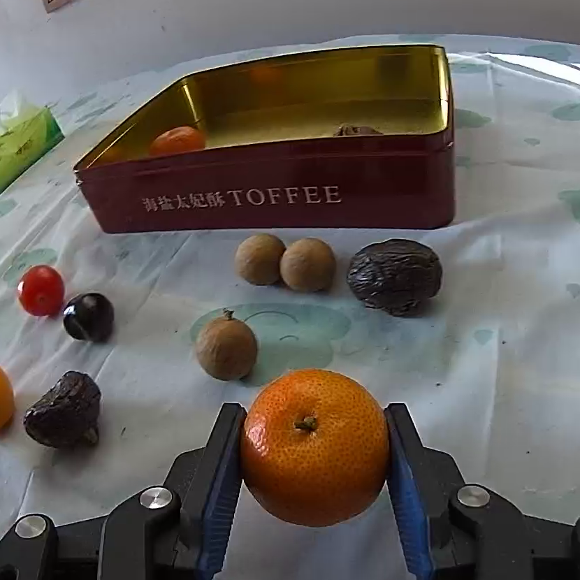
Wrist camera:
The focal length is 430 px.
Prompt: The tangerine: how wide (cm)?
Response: 3.6

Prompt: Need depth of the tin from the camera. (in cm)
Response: 21.5

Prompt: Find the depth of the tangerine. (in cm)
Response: 9.4

